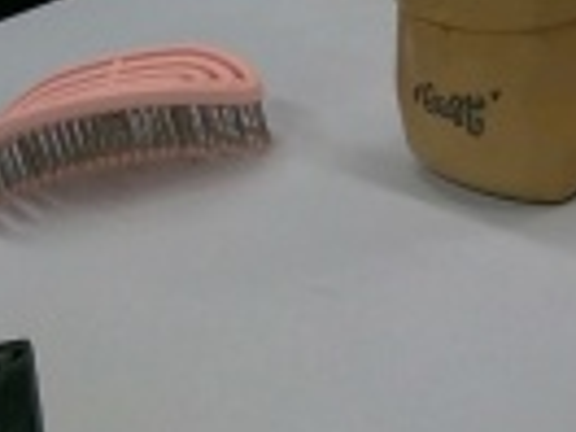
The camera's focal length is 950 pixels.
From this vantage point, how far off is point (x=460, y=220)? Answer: About 30.2 centimeters
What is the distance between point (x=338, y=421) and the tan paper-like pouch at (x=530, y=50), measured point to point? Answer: About 12.1 centimeters
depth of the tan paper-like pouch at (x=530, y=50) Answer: About 27.2 centimeters
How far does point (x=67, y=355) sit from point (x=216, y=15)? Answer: About 32.0 centimeters
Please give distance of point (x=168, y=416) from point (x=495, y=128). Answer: About 12.8 centimeters
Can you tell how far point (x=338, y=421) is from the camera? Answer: About 23.2 centimeters
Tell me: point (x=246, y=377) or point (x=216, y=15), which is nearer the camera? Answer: Point (x=246, y=377)
